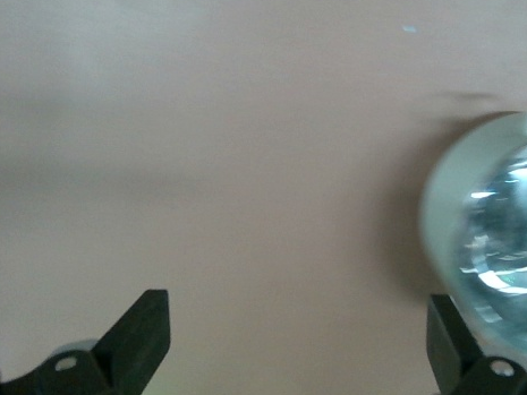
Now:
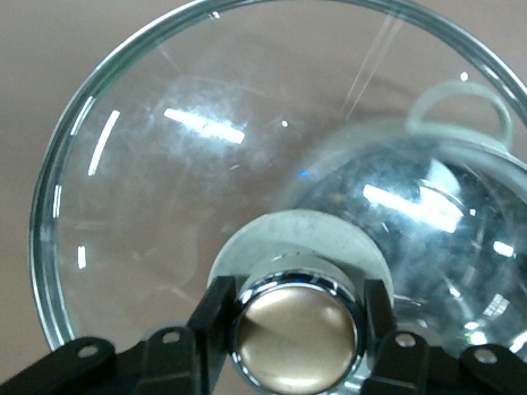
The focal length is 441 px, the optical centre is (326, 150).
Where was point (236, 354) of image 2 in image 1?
moved
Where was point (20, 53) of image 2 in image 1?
[187, 164]
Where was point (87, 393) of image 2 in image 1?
on the gripper
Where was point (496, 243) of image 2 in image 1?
out of view
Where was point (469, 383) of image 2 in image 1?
on the gripper
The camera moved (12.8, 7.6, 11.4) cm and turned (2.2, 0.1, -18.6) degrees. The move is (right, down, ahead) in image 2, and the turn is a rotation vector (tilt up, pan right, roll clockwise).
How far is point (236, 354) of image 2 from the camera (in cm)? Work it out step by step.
In image 1: it moved, so can't triangulate
Estimated depth: about 13.2 cm
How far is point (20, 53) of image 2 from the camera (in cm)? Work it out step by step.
In image 1: (187, 164)
Lens distortion: small
Without the rotation = (187, 164) rotated by (-2.2, -0.1, 18.6) degrees = (186, 135)
Disparity in x = 186 - 20 = 166 px
Pixels from centre = 186 - 326 = -140 px
Depth = (focal length * move right - pixels from centre * move ahead) / disparity = (441 * 12.8 - (-140) * 11.4) / 166 = (5644.8 - (-1596)) / 166 = 7240.8 / 166 = 43.6 cm
